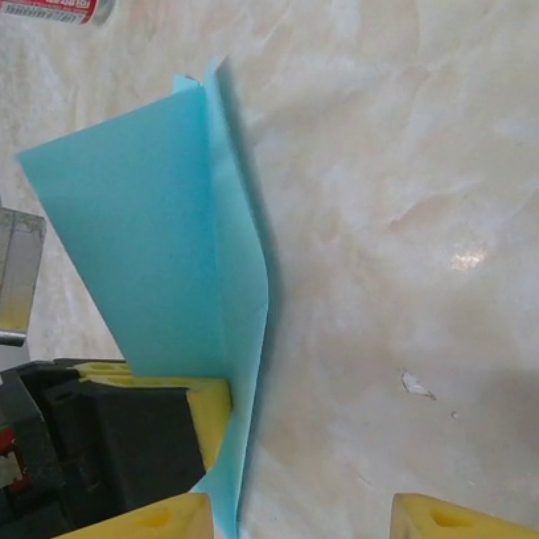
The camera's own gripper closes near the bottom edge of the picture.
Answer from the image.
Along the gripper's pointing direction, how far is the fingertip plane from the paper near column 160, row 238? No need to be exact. Roughly 0.12 m.
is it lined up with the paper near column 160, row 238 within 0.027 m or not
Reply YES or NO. NO
